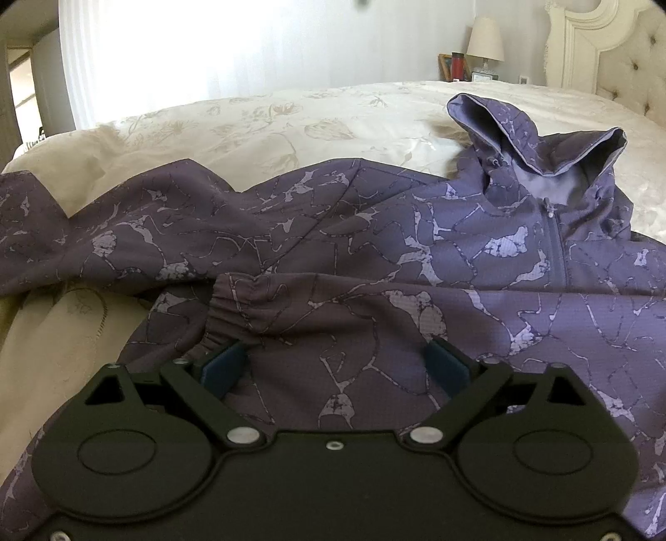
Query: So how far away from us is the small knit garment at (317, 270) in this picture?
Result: I don't see the small knit garment anywhere in the frame.
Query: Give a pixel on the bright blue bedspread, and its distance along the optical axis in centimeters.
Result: There isn't a bright blue bedspread in this view.
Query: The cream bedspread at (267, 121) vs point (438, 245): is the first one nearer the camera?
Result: Nope.
